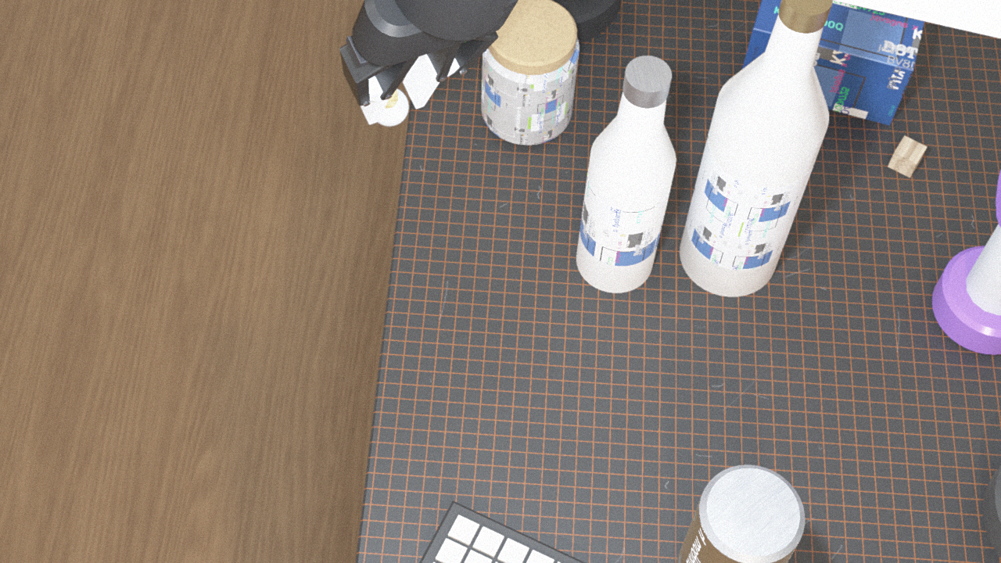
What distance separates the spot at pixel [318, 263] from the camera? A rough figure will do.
Maybe 2208mm.
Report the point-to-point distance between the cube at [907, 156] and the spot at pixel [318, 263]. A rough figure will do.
They're about 1203mm apart.
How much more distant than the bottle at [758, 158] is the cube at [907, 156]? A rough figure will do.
203mm farther.
